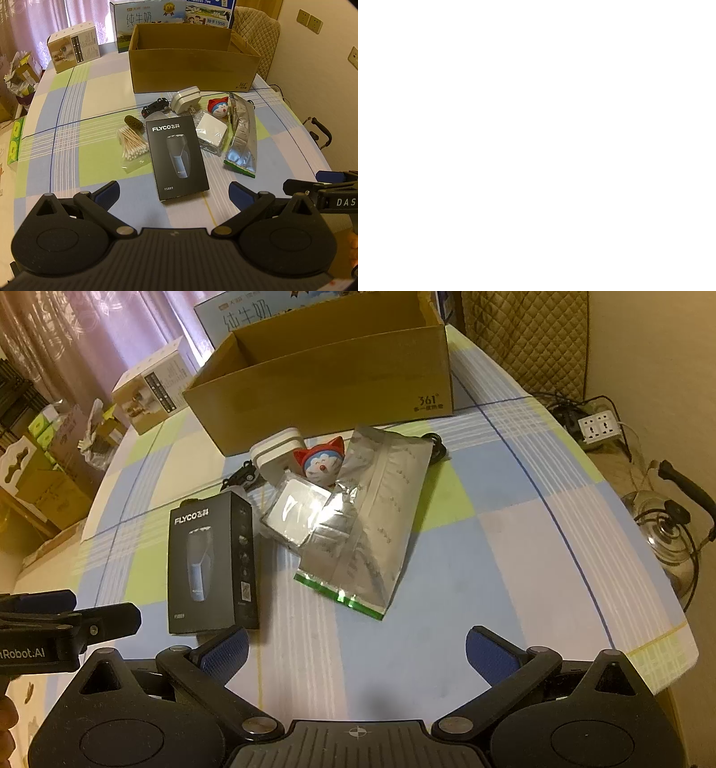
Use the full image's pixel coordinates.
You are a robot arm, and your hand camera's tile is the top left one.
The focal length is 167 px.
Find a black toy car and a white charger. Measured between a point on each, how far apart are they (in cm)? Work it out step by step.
Black toy car: at (155, 107), depth ≈ 37.5 cm
White charger: at (185, 99), depth ≈ 34.2 cm
Gap across the image ≈ 6.8 cm
Depth gap = 37.5 - 34.2 = 3.3 cm
Distance = √(gap across the image² + depth gap²) = √(6.8² + 3.3²) = 7.6 cm
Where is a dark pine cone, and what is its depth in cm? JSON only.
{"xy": [133, 121], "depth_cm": 32.4}
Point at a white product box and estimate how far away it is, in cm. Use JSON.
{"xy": [74, 52], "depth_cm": 44.8}
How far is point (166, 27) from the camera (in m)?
0.447
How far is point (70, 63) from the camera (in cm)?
47.1
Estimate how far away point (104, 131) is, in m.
0.348
